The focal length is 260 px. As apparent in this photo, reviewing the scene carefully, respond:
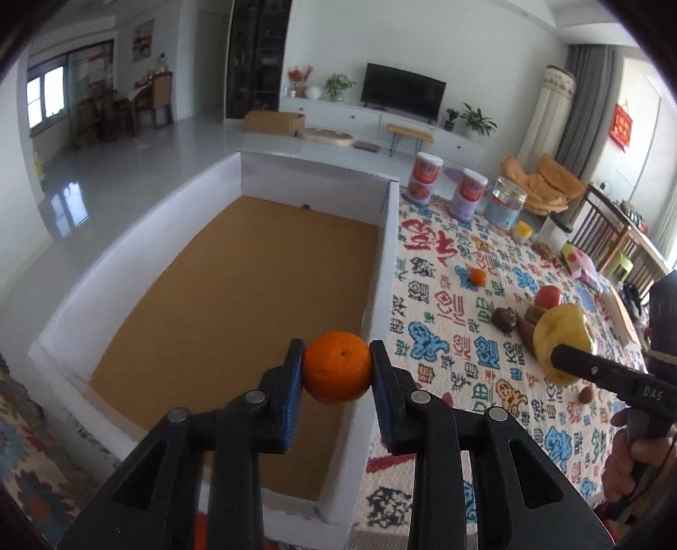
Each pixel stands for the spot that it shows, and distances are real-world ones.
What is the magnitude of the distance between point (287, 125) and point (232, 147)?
25.77 inches

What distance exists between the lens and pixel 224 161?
0.390 meters

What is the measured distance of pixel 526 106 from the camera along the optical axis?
180.9cm

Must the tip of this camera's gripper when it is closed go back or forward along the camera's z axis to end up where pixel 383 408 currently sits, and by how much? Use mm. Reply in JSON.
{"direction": "back", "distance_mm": 51}

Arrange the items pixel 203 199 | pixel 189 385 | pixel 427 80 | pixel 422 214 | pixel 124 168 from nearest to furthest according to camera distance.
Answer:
pixel 189 385, pixel 203 199, pixel 422 214, pixel 124 168, pixel 427 80

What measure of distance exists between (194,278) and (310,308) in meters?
0.169

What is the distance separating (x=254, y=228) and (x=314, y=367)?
1.203ft

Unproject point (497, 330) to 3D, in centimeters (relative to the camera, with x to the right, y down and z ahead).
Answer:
(25.4, 7.9, 34.5)

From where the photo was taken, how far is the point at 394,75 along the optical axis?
2093mm

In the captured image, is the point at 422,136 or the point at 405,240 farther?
the point at 422,136

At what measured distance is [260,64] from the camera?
219.8 centimetres

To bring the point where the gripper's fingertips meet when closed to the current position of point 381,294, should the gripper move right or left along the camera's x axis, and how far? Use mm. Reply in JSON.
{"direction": "right", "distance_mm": 41}

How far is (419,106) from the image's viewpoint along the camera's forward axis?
2.253 m

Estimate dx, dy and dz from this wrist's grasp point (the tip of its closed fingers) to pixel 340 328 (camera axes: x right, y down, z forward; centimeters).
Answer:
(0.7, 2.4, 18.0)

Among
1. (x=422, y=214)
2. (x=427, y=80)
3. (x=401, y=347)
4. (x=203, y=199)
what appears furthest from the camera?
(x=427, y=80)

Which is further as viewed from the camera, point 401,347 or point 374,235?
point 374,235

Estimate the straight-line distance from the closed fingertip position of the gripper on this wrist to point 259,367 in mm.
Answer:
161

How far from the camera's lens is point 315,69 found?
2240 mm

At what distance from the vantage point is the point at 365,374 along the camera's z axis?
102mm

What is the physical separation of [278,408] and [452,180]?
2.606 meters

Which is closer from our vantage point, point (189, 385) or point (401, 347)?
point (189, 385)

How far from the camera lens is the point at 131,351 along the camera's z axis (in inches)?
9.19

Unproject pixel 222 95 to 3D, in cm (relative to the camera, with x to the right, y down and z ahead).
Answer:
(-193.8, -318.3, 338.5)

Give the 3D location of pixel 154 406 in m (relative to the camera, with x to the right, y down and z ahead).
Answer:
(-0.187, 0.131, 0.200)

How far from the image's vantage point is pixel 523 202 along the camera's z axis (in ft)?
1.630

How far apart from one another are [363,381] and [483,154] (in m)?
3.061

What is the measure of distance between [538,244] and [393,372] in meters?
0.715
